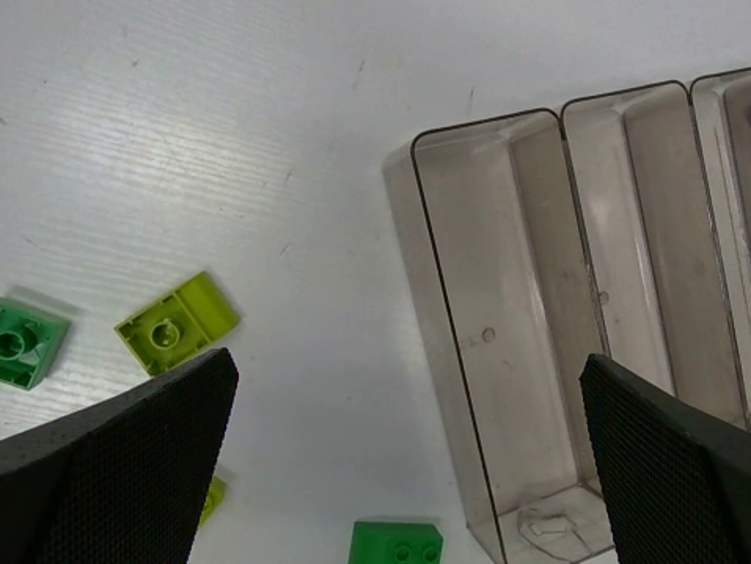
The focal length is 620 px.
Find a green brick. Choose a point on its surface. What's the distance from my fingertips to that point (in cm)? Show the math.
Where the fingertips would meet: at (405, 361), depth ≈ 14.9 cm
Green brick: at (395, 558), depth ≈ 32.5 cm
Forward = object depth - fingertip depth = 32.5 - 14.9 = 17.6 cm
Right of the fingertips ≈ -1.3 cm
Down from the fingertips ≈ 12.6 cm
Straight-line distance = sqrt(forward^2 + right^2 + down^2) = sqrt(17.6^2 + (-1.3)^2 + 12.6^2) = 21.7 cm
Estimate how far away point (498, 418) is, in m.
0.363
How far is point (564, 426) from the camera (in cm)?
37.7
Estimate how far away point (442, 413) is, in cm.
35.4
